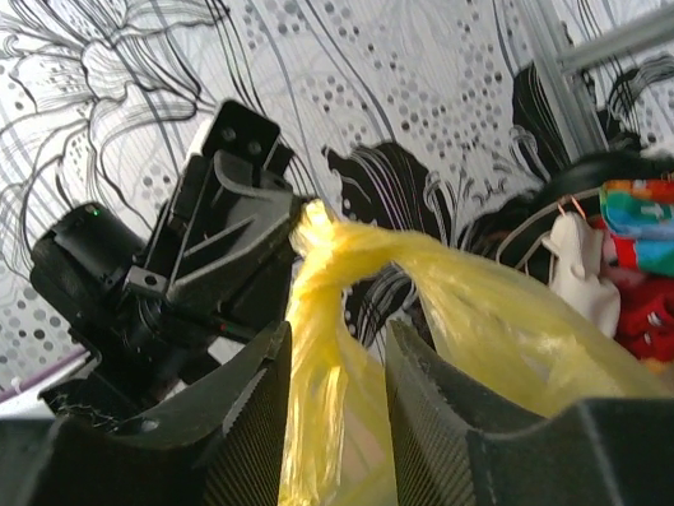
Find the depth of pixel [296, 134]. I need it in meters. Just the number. 0.752
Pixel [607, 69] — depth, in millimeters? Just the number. 755
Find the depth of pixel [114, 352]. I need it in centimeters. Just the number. 30.3
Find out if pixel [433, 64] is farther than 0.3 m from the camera Yep.
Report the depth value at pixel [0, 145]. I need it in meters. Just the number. 0.656
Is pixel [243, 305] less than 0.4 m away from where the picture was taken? Yep.
